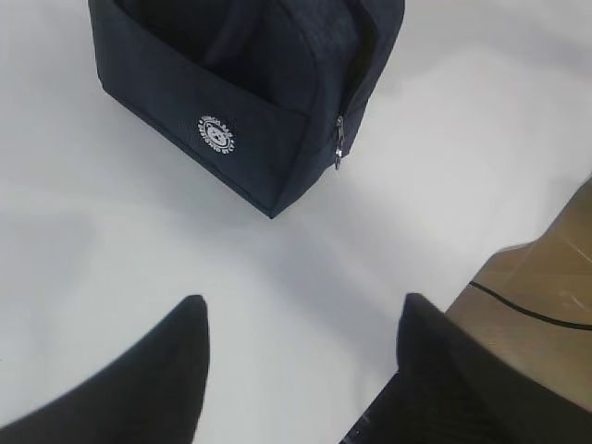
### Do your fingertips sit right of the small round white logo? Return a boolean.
true

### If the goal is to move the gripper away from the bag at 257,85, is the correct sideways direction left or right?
right

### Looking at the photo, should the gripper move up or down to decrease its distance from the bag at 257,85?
up

